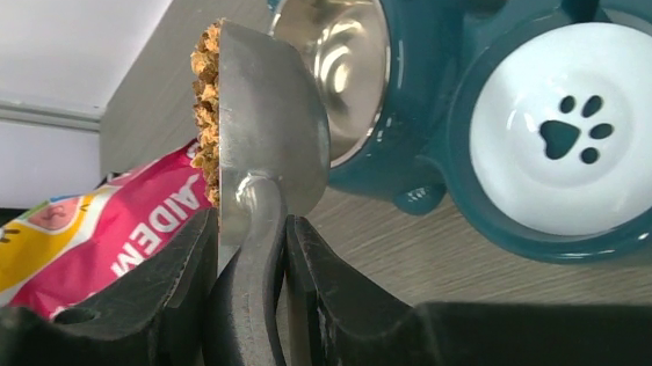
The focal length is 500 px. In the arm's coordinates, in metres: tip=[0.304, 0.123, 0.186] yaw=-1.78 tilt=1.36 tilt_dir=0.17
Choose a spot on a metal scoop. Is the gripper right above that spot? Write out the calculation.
Metal scoop: at (268, 110)
Going straight down, the gripper lands at: (247, 226)
Offset right in the picture ≈ -0.004 m
Offset up in the picture ≈ 0.040 m
Picture right, in the arm's axes = (cos(yaw), sin(yaw)) = (cos(-1.78), sin(-1.78)) = (-0.208, -0.978)
Picture up, in the arm's axes = (-sin(yaw), cos(yaw)) = (0.978, -0.208)
Move = offset right * picture right + offset up * picture up = -0.004 * (-0.208, -0.978) + 0.040 * (0.978, -0.208) = (0.040, -0.004) m
Goal = tip + move = (0.304, 0.123) + (0.040, -0.004) = (0.344, 0.119) m
Distance to move = sqrt(0.040^2 + (-0.004)^2) = 0.040 m
Lined up (within 0.02 m)? 0.040 >= 0.02, so no
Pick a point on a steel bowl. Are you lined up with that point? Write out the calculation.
Steel bowl: at (349, 52)
Going straight down, the gripper lands at: (247, 226)
Offset right in the picture ≈ -0.089 m (as if seen from straight overhead; perspective puts the point's pixel right of the landing spot)
Offset up in the picture ≈ 0.130 m
Picture right, in the arm's axes = (cos(yaw), sin(yaw)) = (cos(-1.78), sin(-1.78)) = (-0.208, -0.978)
Picture up, in the arm's axes = (-sin(yaw), cos(yaw)) = (0.978, -0.208)
Move = offset right * picture right + offset up * picture up = -0.089 * (-0.208, -0.978) + 0.130 * (0.978, -0.208) = (0.146, 0.060) m
Goal = tip + move = (0.304, 0.123) + (0.146, 0.060) = (0.450, 0.183) m
Distance to move = sqrt(0.146^2 + 0.060^2) = 0.158 m
Lined up (within 0.02 m)? 0.158 >= 0.02, so no
